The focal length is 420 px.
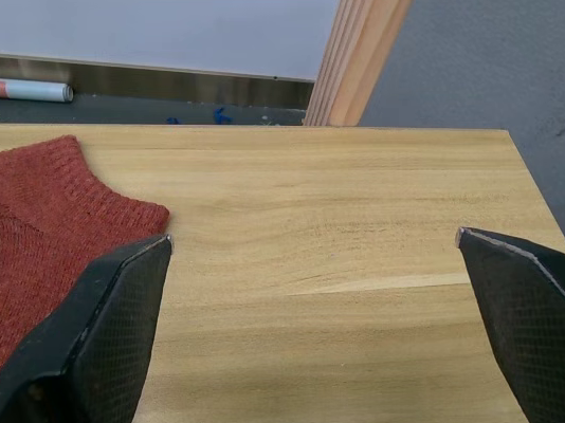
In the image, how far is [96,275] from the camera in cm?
7.5

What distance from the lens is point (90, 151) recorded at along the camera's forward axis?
0.191 metres

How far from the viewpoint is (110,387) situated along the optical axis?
6.8 centimetres

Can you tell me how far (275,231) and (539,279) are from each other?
0.122 m

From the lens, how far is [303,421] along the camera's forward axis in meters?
0.147

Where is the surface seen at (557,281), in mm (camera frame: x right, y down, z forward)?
(47, 12, 70)

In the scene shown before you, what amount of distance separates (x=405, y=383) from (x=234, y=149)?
12.9 cm

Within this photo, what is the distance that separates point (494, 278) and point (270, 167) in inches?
5.16

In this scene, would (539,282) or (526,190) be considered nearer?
(539,282)

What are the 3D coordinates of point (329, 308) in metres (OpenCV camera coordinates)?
(0.019, 0.040, 0.171)

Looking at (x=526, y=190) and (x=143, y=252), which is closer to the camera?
(x=143, y=252)

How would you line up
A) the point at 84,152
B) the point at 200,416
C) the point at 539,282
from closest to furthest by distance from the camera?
the point at 539,282
the point at 200,416
the point at 84,152

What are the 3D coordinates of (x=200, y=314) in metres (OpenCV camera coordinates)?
(-0.031, 0.039, 0.159)

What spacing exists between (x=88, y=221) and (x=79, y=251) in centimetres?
1.4

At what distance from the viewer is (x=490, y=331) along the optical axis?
9.3cm

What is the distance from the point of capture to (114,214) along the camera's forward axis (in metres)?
0.177

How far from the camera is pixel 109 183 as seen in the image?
183 mm

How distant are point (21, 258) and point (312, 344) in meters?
0.120

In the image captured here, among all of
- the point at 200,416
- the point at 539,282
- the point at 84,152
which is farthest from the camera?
the point at 84,152

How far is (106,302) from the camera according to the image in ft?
0.223

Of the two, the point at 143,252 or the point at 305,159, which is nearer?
the point at 143,252

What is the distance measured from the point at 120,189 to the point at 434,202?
6.00 inches

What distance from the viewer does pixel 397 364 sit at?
0.165 meters
